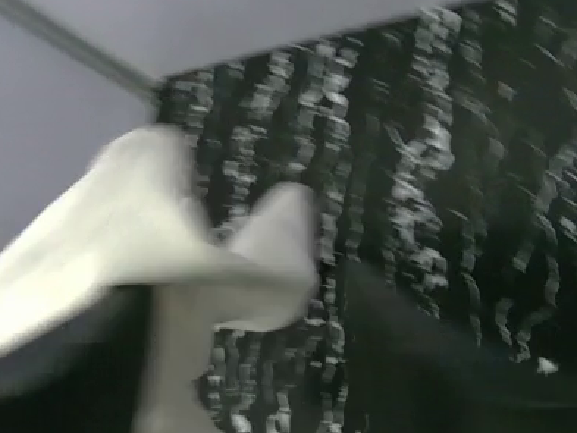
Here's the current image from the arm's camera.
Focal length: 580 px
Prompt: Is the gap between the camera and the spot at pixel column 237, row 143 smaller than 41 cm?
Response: No

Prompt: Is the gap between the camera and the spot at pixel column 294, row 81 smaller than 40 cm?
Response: No

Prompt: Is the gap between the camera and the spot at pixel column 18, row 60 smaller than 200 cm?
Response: Yes

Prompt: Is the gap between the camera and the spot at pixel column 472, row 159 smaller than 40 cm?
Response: No

